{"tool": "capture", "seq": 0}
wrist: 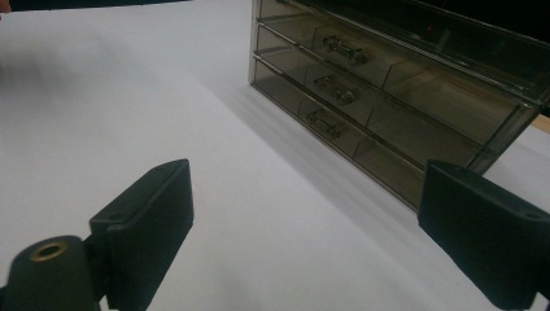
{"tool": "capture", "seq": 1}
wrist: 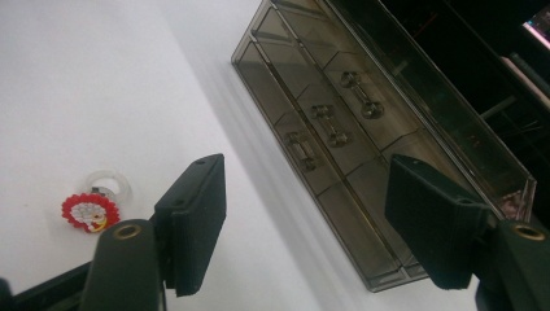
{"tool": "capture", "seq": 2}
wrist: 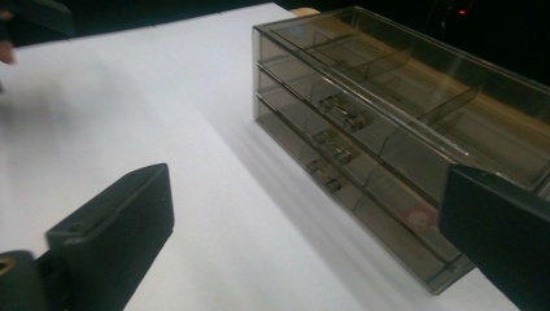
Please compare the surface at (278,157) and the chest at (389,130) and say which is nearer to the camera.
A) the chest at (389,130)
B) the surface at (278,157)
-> A
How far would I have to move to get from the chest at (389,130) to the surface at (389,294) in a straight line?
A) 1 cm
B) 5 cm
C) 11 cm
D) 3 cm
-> C
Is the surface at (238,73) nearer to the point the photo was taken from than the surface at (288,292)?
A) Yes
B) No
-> B
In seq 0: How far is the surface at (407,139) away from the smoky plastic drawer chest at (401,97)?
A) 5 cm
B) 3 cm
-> B
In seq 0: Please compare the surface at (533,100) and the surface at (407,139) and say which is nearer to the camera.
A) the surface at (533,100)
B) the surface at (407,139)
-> A
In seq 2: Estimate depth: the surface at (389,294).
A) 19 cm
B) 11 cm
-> A
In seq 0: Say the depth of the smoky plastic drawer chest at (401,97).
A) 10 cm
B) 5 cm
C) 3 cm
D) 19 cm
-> D
